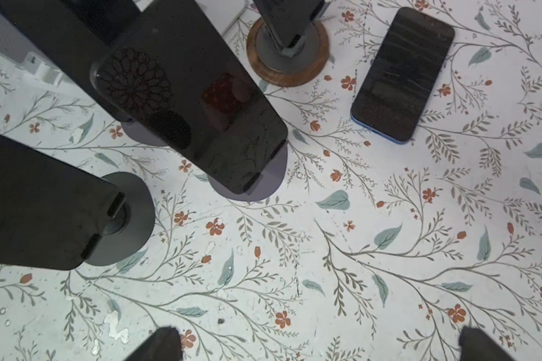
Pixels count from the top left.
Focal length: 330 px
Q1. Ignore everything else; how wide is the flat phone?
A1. 71mm.

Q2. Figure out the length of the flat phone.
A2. 146mm.

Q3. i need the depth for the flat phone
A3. 362mm.

